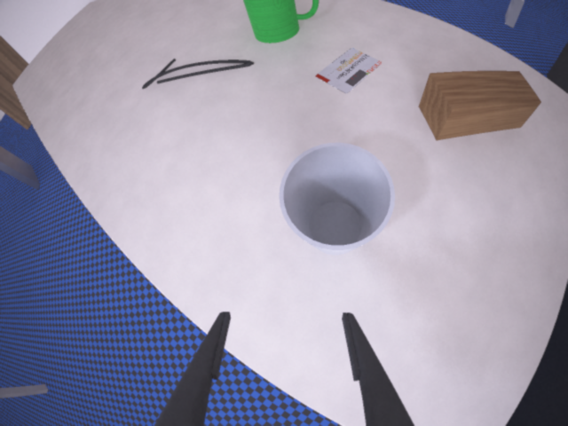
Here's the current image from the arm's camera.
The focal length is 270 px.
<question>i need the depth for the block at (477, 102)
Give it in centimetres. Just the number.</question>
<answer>21.1</answer>
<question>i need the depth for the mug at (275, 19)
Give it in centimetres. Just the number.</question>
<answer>32.2</answer>
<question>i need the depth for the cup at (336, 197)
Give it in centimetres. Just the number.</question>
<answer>25.3</answer>
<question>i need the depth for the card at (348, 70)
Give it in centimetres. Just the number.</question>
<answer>32.0</answer>
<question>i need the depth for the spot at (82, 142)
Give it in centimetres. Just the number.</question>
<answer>38.1</answer>
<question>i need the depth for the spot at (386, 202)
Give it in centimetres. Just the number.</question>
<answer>17.7</answer>
